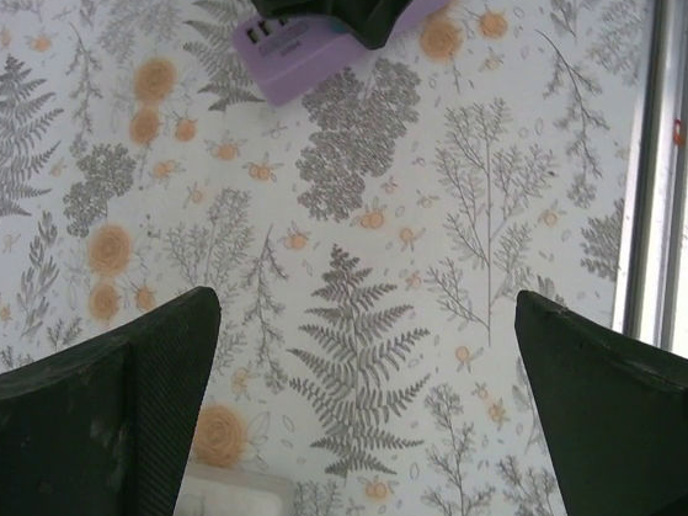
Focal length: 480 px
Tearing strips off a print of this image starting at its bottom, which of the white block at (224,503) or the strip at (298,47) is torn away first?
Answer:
the white block
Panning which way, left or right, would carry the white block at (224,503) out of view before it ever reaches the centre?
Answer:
right
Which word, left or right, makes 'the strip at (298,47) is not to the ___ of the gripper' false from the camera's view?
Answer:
left
